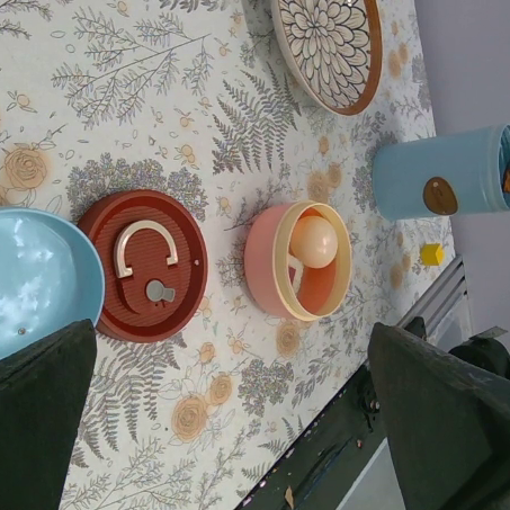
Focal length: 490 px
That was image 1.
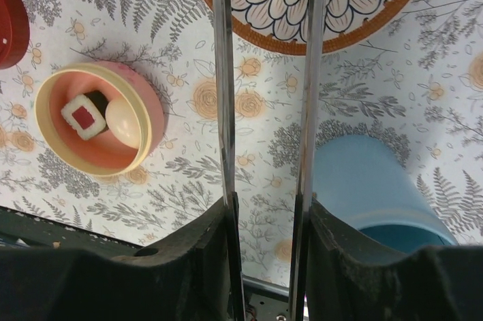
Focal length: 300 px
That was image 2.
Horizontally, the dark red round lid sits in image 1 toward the left.
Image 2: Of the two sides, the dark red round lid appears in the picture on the left.
